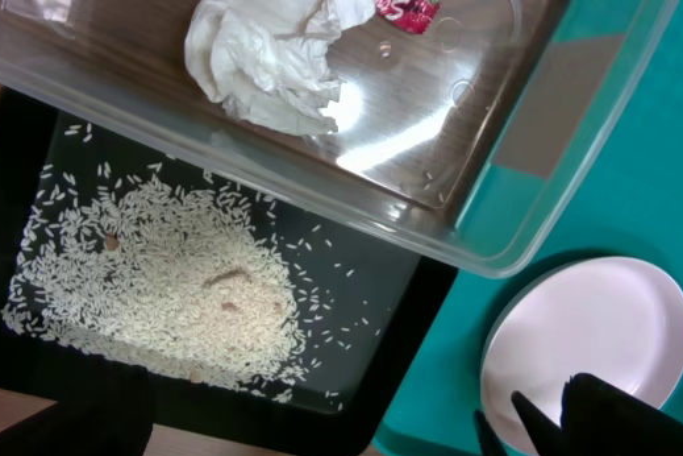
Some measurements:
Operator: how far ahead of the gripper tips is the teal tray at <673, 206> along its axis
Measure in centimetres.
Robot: around 24.8 cm
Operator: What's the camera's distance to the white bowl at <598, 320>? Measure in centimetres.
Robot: around 35.5 cm
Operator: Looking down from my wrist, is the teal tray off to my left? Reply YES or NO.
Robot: NO
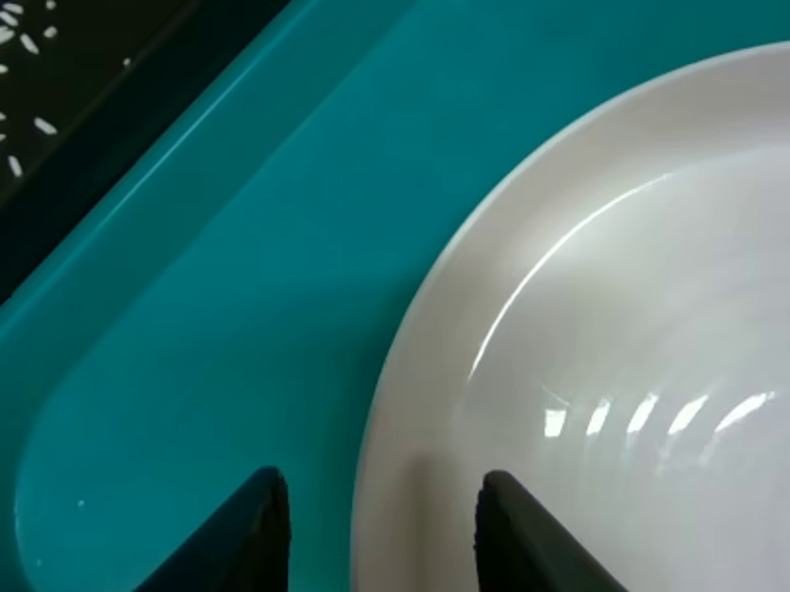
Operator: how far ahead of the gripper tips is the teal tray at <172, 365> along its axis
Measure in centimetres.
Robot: around 4.7 cm
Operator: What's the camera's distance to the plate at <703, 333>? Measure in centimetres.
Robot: around 13.0 cm
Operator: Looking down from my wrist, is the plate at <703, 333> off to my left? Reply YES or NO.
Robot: NO
